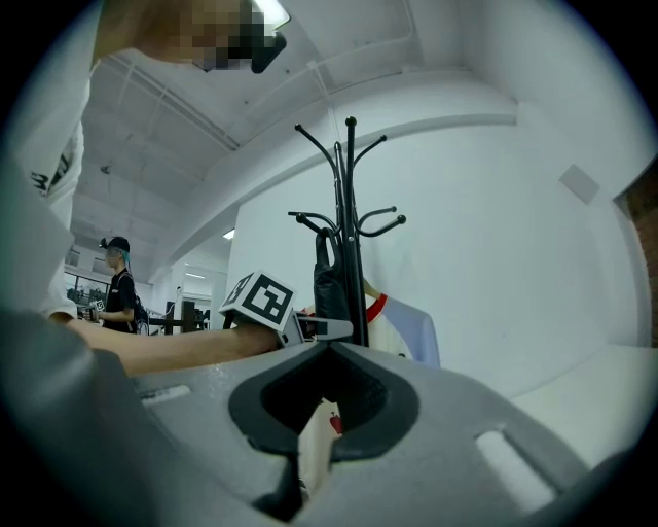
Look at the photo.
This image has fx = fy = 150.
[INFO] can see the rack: Yes
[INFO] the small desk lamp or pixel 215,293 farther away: Small desk lamp not found
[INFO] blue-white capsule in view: No
